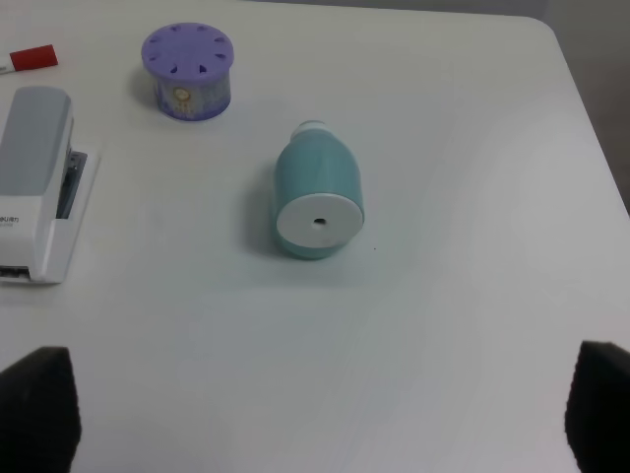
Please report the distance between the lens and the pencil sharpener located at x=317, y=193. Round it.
37 cm

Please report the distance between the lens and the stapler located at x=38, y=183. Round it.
39 cm

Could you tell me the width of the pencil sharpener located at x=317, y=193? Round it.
6 cm

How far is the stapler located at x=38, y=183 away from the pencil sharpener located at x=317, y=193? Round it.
18 cm

